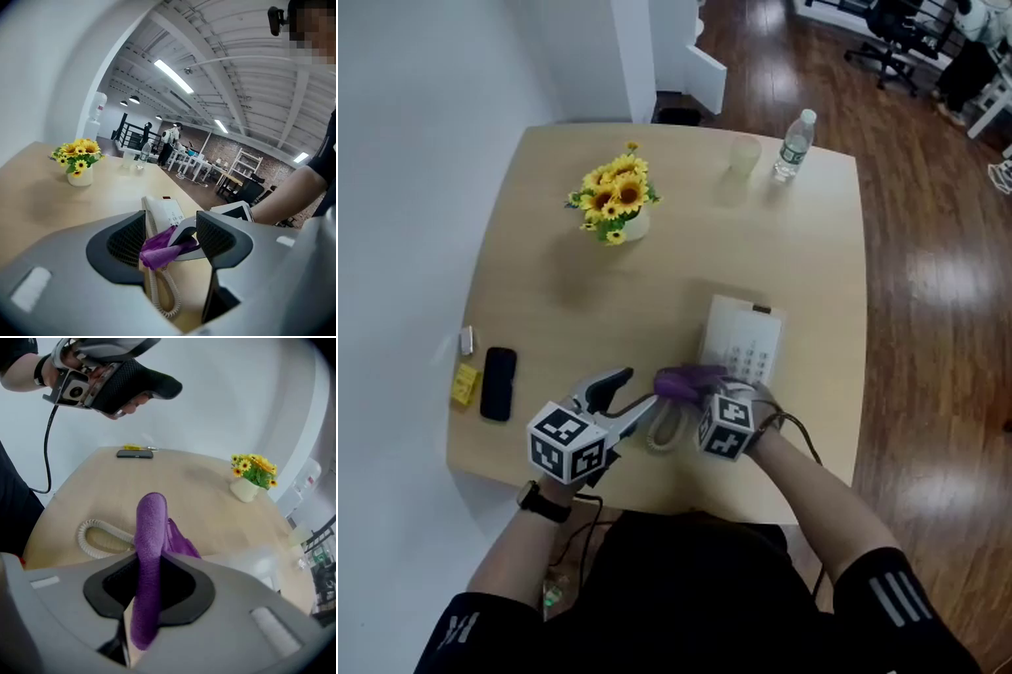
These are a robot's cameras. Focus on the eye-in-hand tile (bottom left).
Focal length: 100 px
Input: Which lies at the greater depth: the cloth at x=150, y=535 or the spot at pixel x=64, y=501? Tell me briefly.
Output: The spot at pixel x=64, y=501 is more distant.
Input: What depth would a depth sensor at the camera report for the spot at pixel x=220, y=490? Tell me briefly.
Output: I'd estimate 14.2 inches.
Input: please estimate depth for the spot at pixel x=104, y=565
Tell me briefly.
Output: Depth: 2.3 inches.
